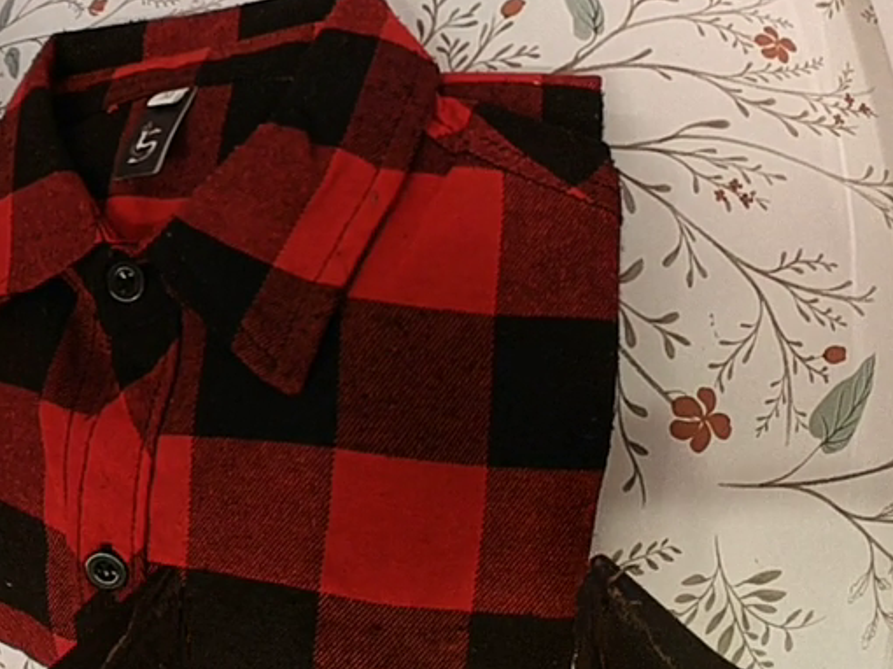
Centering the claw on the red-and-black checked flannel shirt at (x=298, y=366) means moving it 2.0 centimeters to the left and 0.8 centimeters up.
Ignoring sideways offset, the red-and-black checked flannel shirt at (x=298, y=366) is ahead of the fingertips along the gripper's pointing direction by 6.2 centimeters.
